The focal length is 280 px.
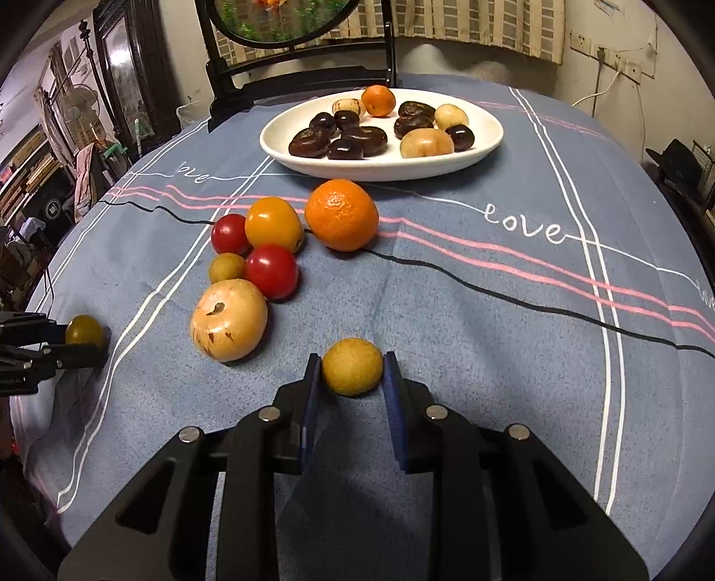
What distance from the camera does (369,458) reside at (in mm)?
99

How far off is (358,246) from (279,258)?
0.047m

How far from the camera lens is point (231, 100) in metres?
0.420

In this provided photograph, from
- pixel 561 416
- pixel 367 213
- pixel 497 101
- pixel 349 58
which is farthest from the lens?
pixel 349 58

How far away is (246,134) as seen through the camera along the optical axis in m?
0.333

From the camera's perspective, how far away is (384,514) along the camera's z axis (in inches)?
3.25

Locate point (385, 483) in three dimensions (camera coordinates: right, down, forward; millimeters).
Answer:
(13, 77, 91)

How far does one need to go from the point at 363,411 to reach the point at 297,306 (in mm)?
70

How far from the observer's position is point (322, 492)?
0.297 ft

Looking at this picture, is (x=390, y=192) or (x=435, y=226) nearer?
(x=435, y=226)

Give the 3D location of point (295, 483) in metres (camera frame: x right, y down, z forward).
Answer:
(-0.025, 0.081, 0.094)

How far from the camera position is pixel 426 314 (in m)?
0.138

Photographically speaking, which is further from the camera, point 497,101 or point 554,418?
point 497,101

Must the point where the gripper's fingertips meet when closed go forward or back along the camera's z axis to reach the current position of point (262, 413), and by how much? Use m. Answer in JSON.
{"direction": "back", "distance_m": 0.053}

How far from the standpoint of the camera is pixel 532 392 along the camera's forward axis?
0.341 feet

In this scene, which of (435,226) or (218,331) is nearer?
(218,331)

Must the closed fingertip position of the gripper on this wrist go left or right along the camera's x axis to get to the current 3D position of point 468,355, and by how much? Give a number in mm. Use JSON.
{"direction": "right", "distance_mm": 53}

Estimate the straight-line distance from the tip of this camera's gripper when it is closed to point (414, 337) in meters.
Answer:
0.032

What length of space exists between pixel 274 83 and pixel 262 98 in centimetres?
7.7

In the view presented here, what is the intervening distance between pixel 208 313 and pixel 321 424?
77 millimetres

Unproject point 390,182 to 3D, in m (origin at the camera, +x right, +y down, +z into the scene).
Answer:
(0.030, -0.090, 0.211)

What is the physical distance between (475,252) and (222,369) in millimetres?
163

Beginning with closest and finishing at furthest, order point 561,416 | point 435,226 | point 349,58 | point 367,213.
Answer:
point 561,416 → point 367,213 → point 435,226 → point 349,58

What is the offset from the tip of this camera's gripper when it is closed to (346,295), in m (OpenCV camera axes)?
(-0.005, -0.034, 0.023)

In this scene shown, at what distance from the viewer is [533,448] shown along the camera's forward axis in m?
0.055

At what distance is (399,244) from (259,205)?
9.3 centimetres

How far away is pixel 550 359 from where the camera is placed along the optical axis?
0.112 metres
